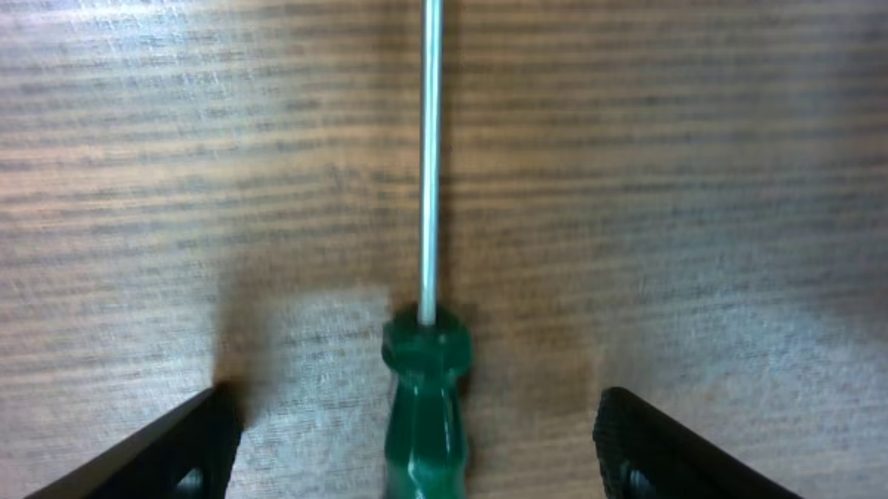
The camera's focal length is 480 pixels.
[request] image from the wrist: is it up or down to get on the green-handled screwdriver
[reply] Up.
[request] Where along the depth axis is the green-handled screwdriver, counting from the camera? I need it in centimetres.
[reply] Roughly 8.1 cm.
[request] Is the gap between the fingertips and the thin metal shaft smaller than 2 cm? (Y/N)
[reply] N.
